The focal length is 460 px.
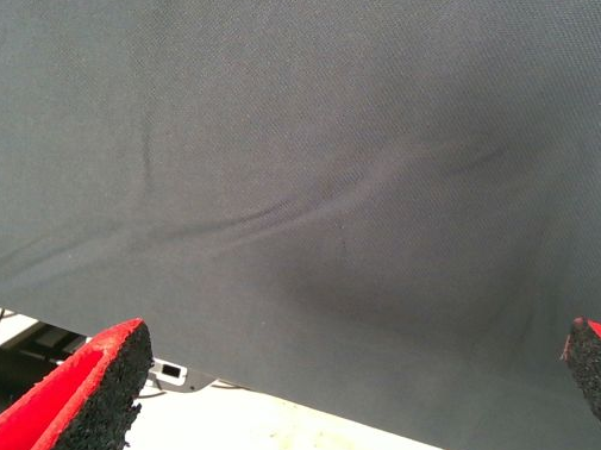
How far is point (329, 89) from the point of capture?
15.2 centimetres

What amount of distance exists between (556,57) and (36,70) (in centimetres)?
17.3

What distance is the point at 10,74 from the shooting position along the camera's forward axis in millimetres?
163

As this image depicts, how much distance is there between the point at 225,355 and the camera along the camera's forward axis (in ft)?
0.667

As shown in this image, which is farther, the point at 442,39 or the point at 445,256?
the point at 445,256

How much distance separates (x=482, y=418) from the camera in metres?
0.201

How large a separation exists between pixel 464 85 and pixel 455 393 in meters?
0.130

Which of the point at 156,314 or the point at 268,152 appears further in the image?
the point at 156,314

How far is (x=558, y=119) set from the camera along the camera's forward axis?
0.480 ft

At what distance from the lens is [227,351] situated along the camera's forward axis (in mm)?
202

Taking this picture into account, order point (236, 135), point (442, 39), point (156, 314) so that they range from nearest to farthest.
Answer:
1. point (442, 39)
2. point (236, 135)
3. point (156, 314)

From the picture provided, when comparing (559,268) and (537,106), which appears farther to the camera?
(559,268)

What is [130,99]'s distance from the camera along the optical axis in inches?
6.36

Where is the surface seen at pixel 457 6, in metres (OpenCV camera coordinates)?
(0.048, -0.067, 0.137)

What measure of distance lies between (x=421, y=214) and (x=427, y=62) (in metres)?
0.053

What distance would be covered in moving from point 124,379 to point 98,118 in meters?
0.111

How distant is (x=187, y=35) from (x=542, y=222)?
5.44 inches

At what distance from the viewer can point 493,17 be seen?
0.137 metres

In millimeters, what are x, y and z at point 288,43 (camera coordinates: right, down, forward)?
(-4, -58, 148)

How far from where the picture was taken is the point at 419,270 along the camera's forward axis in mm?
175

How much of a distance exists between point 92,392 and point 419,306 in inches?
5.26

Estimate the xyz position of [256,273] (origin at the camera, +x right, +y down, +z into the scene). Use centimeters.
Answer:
(-1.7, 1.9, 18.4)

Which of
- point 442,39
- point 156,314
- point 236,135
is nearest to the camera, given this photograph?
point 442,39
